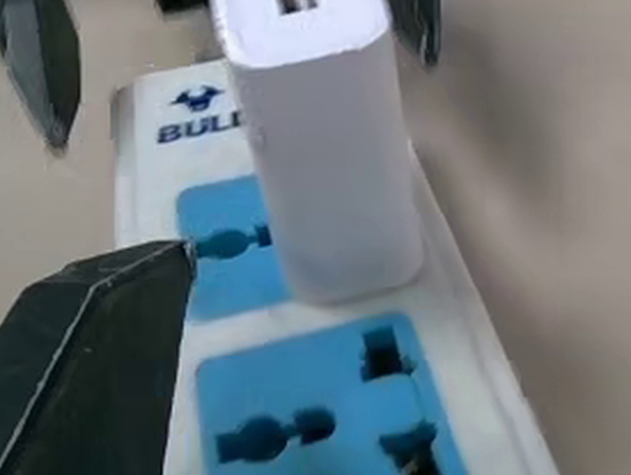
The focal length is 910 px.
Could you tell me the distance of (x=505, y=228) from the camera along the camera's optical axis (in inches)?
7.93

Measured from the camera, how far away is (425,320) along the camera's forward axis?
147mm

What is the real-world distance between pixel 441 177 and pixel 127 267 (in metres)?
0.136

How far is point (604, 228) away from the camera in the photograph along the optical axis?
7.70 inches

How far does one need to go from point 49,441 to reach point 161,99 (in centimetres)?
14.2

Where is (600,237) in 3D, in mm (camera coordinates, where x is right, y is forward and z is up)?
(62, 194, 0)

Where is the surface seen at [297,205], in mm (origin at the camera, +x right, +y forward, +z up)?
(-3, 140, 5)

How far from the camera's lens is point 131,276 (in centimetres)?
8.8

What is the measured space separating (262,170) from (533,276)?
3.12 inches

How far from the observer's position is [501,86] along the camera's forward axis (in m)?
0.237

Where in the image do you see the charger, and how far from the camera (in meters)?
(320,131), 0.132 meters

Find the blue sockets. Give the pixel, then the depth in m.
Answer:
(324,425), 0.139 m

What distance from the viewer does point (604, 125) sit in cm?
21.9

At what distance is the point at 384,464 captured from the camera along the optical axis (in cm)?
12.9

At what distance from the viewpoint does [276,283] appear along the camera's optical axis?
0.513 feet
